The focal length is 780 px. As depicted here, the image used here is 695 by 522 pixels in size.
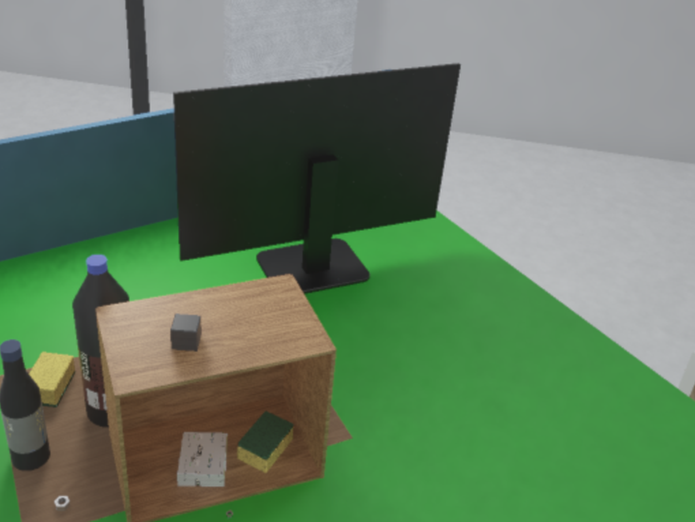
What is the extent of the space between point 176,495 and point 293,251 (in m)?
0.690

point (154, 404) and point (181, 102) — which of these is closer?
point (154, 404)

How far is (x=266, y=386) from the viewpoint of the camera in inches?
53.57

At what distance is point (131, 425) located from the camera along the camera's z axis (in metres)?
1.289

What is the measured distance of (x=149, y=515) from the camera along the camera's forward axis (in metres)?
1.160

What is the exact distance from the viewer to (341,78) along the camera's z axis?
1481mm

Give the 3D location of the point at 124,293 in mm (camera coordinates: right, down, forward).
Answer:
(-348, 52, 1201)

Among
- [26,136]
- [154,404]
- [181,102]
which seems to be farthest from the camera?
[26,136]

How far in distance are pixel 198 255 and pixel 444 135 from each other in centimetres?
57.9

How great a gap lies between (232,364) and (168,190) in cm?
83.3

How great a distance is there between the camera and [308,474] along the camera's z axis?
4.107 feet

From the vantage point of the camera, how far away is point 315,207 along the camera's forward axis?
1596 mm

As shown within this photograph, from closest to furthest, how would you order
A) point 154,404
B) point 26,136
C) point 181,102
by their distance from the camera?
point 154,404 → point 181,102 → point 26,136

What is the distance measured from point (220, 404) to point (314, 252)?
1.445 feet

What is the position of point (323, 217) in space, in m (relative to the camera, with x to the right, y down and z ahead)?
(-0.050, -0.091, 1.619)

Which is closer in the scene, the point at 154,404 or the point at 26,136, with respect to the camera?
the point at 154,404

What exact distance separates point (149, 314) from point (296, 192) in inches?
21.19

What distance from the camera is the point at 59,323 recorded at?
149.7cm

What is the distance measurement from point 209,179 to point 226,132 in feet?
0.331

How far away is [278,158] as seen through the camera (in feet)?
5.000

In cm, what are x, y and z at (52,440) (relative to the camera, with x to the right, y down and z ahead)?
(-48.3, 29.5, 126.2)

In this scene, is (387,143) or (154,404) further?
(387,143)

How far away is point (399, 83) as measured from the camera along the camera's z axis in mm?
1544
